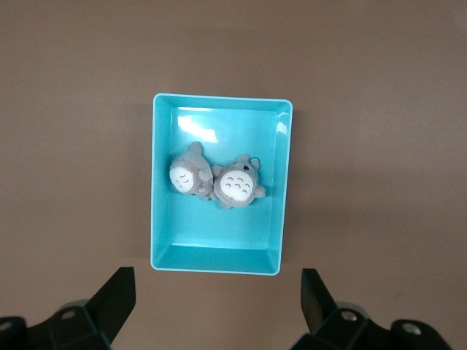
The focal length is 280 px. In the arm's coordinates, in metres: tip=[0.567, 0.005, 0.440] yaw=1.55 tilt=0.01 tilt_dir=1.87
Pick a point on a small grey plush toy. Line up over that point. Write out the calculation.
Small grey plush toy: pixel (190, 173)
Spot straight below the gripper: (229, 194)
Error right in the picture ≈ -0.070 m
Error up in the picture ≈ 0.042 m
Picture right, in the arm's axes = (cos(yaw), sin(yaw)) = (cos(1.55), sin(1.55)) = (0.021, 1.000)
Picture up, in the arm's axes = (-sin(yaw), cos(yaw)) = (-1.000, 0.021)
Move = error right × picture right + error up × picture up = -0.070 × (0.021, 1.000) + 0.042 × (-1.000, 0.021) = (-0.043, -0.069) m
Goal = tip + move = (0.567, 0.005) + (-0.043, -0.069) = (0.524, -0.064) m
Distance to move = √((-0.043)² + (-0.069)²) = 0.081 m
Lined up before the move (within 0.02 m)? 0.081 ≥ 0.02, so no
